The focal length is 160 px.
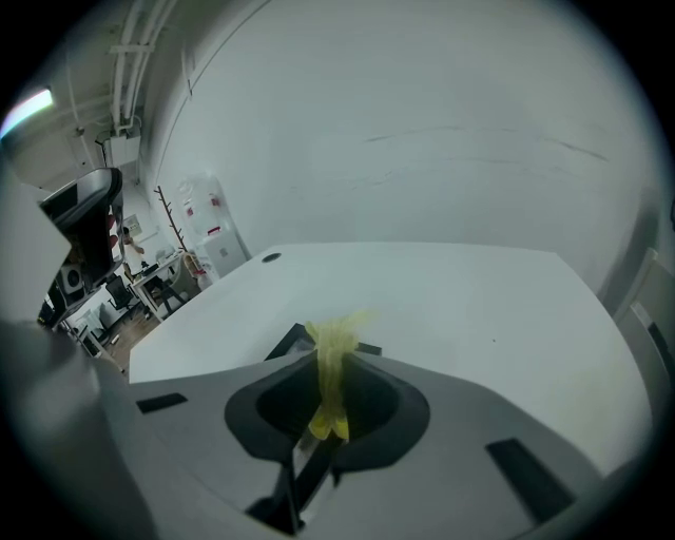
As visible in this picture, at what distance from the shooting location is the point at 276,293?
310 mm

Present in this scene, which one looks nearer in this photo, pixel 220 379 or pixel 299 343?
pixel 220 379

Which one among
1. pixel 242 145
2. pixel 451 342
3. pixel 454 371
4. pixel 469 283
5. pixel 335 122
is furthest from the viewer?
pixel 242 145

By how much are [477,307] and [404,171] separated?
51.1cm

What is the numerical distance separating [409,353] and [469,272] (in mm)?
194

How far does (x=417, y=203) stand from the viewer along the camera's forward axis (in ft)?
1.700

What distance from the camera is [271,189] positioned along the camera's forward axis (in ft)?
2.583

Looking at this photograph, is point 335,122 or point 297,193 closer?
point 335,122

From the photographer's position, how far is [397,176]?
1.652ft

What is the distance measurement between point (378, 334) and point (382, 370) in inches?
4.34

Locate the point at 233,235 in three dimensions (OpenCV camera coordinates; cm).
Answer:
(-81.8, -28.6, 114.7)

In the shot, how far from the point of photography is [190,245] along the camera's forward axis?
1.735 m

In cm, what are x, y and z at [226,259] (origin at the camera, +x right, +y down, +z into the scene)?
(-85.5, -8.7, 111.2)

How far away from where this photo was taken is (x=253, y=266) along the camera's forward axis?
1.575 ft

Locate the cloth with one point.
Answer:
(332, 364)

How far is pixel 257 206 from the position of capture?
2.971 feet

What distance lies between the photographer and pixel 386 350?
159mm

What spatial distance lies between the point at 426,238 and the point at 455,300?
453 mm
